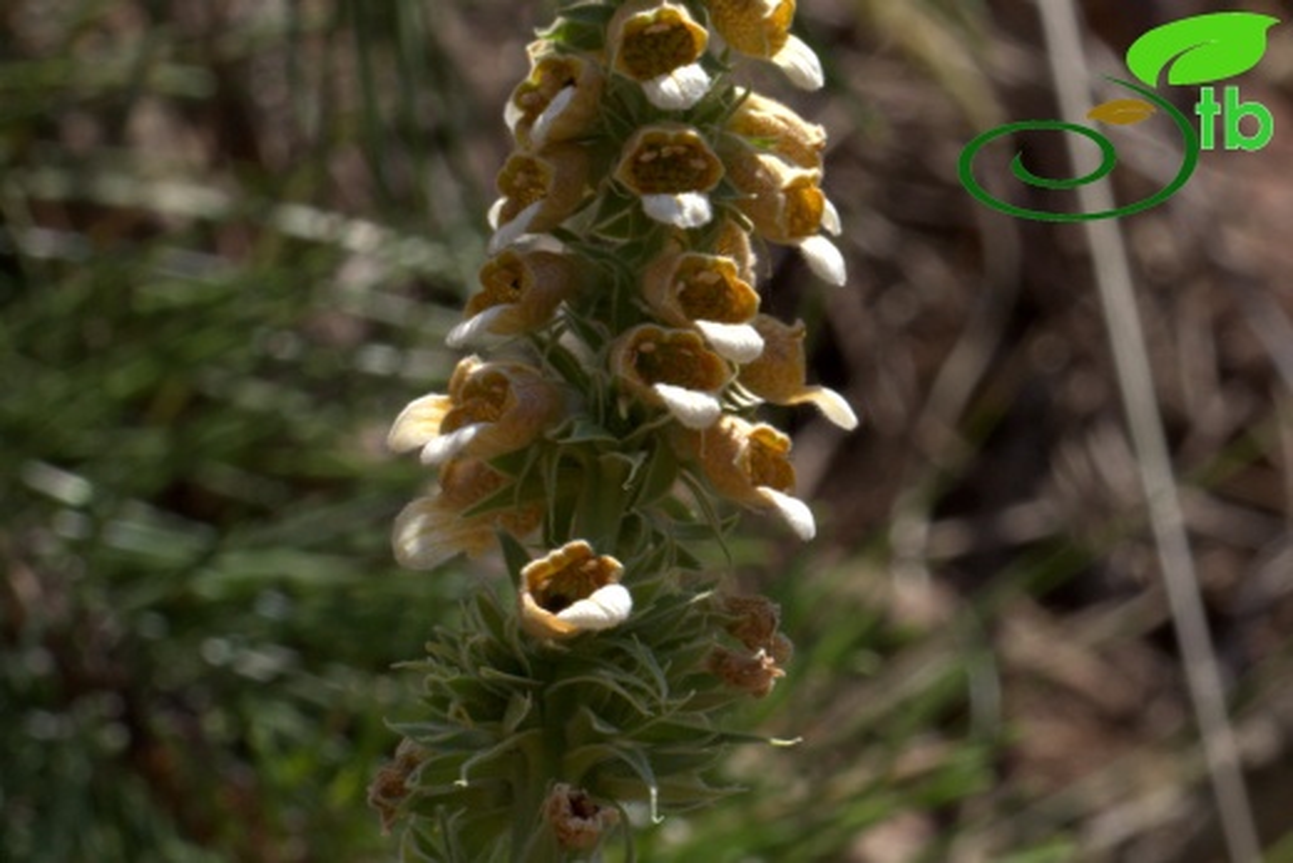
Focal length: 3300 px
[INFO] object width the tubular flower @ x=478, y=414: 16 mm.
[INFO] length of the tubular flower @ x=478, y=414: 29 mm.
